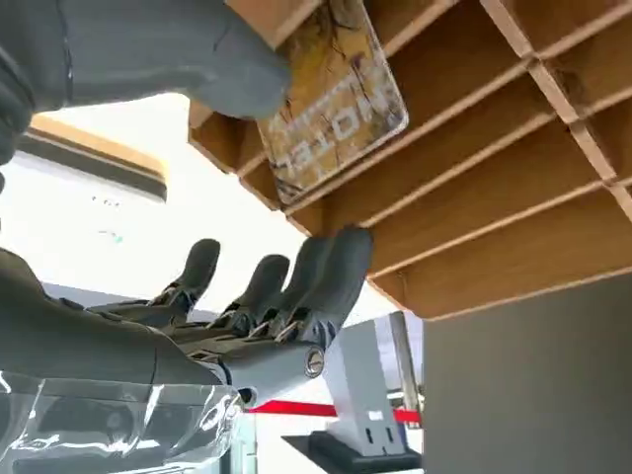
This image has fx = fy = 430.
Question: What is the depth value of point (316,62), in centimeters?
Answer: 13.3cm.

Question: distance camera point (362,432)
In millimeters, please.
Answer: 1368mm.

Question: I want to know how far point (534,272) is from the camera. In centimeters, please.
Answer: 17.3cm.

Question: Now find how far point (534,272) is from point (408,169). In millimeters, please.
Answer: 65mm.

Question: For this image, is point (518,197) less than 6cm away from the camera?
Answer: No.

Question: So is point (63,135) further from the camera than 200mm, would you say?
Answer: Yes.

